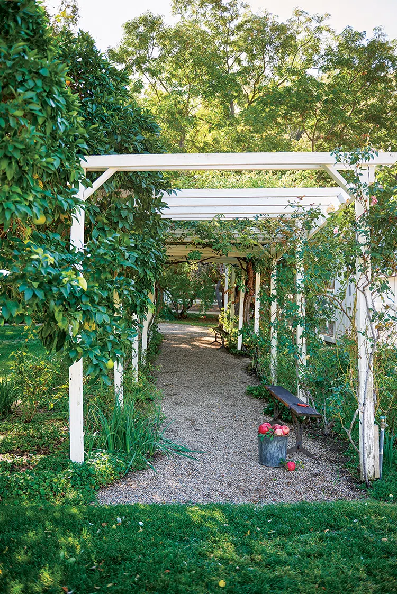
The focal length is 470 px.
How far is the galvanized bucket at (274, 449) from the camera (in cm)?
442.6
